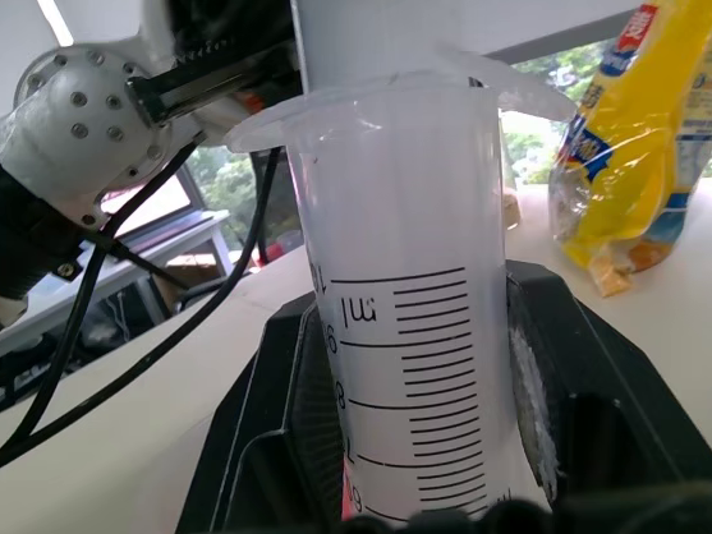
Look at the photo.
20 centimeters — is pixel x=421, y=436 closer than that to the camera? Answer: yes
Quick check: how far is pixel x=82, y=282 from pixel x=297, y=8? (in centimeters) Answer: Close to 20.4 centimeters.
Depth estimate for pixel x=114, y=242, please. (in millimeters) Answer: About 232 millimeters.
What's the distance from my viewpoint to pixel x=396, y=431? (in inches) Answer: Around 3.2 inches.
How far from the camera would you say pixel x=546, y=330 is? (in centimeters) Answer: Its depth is about 6.9 centimeters.
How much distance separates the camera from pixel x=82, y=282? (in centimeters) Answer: 24.0 centimeters, roughly.
